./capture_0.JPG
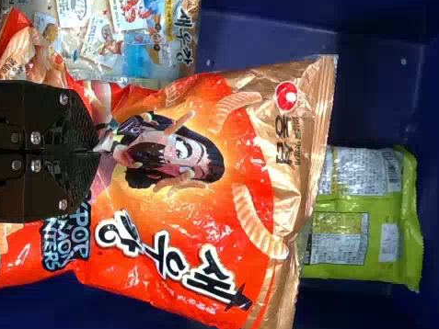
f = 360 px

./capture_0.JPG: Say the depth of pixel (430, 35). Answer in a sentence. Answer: From where the picture was taken, pixel (430, 35) is about 253 millimeters away.
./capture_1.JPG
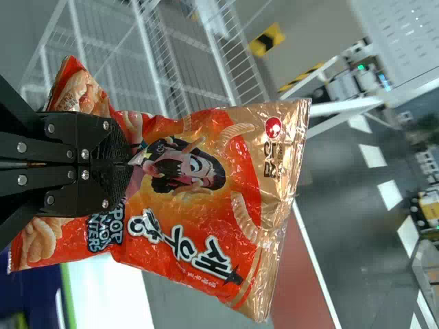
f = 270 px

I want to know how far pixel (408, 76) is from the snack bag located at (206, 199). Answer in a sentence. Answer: The distance separating pixel (408, 76) and the snack bag located at (206, 199) is roughly 490 millimeters.
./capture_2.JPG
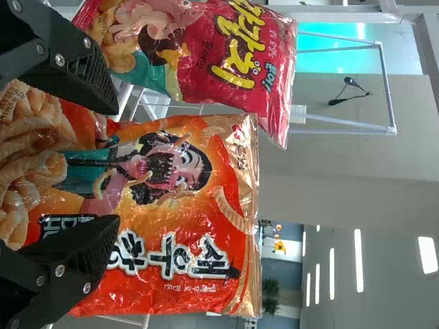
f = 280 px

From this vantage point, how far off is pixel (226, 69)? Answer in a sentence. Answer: Judging by eye, pixel (226, 69) is 257 millimeters from the camera.
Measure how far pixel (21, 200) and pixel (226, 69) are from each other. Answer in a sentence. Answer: The segment joining pixel (21, 200) and pixel (226, 69) has a length of 187 millimeters.
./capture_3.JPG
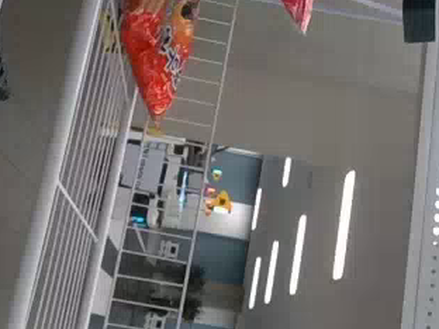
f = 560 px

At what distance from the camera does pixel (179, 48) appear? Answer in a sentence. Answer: Along the camera's viewing axis, pixel (179, 48) is 566 millimeters out.
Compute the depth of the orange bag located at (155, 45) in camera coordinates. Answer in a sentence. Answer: The orange bag located at (155, 45) has a depth from the camera of 522 millimeters.
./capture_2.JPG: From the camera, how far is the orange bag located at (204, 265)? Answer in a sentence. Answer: Seen from the camera, the orange bag located at (204, 265) lies at a depth of 204 millimeters.
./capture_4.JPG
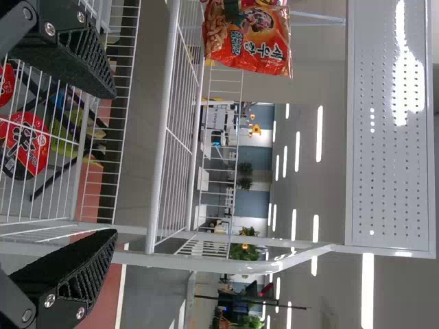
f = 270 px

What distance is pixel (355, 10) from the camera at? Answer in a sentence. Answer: The camera is separated from pixel (355, 10) by 642 millimeters.
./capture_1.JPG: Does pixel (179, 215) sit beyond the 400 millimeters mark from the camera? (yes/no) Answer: No.
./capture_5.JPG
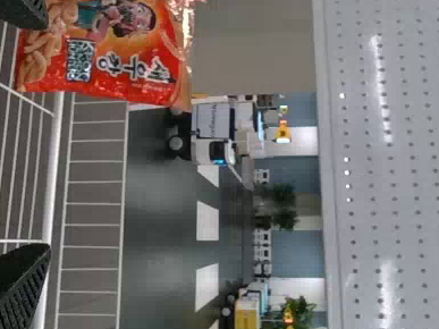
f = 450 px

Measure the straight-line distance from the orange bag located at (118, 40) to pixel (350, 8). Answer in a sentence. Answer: The vector from the orange bag located at (118, 40) to pixel (350, 8) has a length of 300 millimeters.
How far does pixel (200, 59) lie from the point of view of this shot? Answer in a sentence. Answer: Seen from the camera, pixel (200, 59) lies at a depth of 1963 millimeters.
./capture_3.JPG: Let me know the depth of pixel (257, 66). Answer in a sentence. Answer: From where the picture was taken, pixel (257, 66) is about 1824 millimeters away.
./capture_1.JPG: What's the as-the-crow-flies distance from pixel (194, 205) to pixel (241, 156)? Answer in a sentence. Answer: As the crow flies, pixel (194, 205) to pixel (241, 156) is 45 millimeters.
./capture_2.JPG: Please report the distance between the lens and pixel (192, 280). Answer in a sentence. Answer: Looking through the camera, pixel (192, 280) is about 201 millimeters away.
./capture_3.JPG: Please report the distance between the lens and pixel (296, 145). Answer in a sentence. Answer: The range from the camera to pixel (296, 145) is 2382 millimeters.
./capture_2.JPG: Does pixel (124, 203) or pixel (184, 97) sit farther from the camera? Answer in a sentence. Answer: Out of pixel (124, 203) and pixel (184, 97), the one further from the camera is pixel (184, 97).
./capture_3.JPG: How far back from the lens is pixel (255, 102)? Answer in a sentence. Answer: The camera sees pixel (255, 102) at a depth of 2056 millimeters.
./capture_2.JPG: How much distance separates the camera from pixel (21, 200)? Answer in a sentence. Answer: The estimated depth of pixel (21, 200) from the camera is 167 millimeters.
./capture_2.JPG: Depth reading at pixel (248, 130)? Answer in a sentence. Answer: The scene depth at pixel (248, 130) is 235 millimeters.
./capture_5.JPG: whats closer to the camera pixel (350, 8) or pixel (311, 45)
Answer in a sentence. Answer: Of pixel (350, 8) and pixel (311, 45), the lower depth value goes to pixel (350, 8).
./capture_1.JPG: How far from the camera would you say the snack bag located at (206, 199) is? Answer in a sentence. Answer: The z-distance from the camera to the snack bag located at (206, 199) is 178 millimeters.
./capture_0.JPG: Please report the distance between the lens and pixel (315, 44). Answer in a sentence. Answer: Seen from the camera, pixel (315, 44) lies at a depth of 260 millimeters.
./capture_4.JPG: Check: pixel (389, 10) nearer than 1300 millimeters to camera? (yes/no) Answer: Yes.
